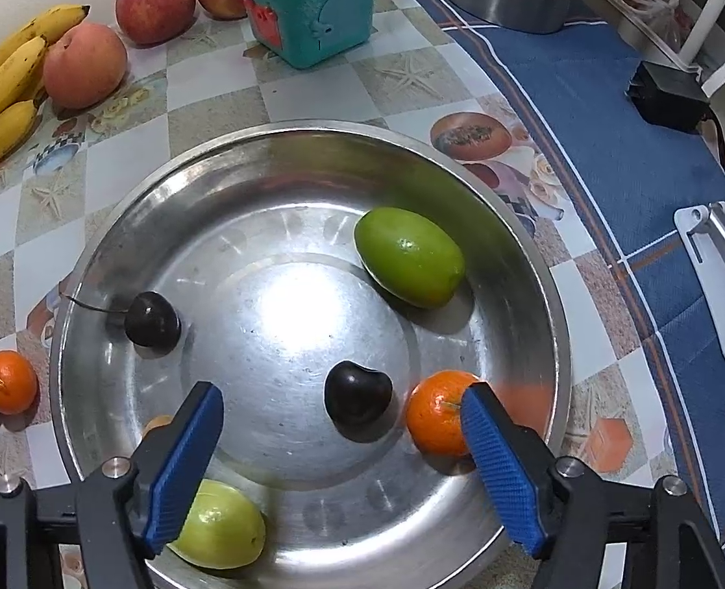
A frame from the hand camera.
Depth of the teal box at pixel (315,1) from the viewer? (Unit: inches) Roughly 7.7 inches from the viewpoint.
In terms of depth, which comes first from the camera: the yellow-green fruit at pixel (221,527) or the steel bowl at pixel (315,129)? the yellow-green fruit
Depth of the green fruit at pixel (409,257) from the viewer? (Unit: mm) Its depth is about 169 millimetres.
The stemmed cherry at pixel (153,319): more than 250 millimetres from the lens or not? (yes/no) No
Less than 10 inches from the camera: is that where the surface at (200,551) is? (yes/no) Yes
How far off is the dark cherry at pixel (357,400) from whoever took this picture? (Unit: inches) I'd say 6.3 inches.
